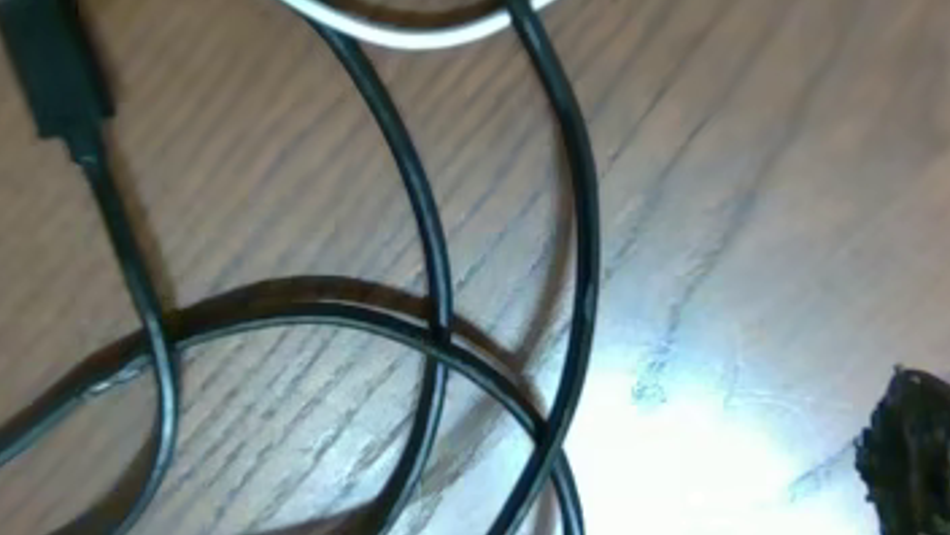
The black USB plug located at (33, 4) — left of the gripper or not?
yep
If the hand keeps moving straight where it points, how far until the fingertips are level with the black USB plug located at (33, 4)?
8.1 centimetres
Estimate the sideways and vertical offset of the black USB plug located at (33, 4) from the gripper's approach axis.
6.9 centimetres to the left, 3.0 centimetres up
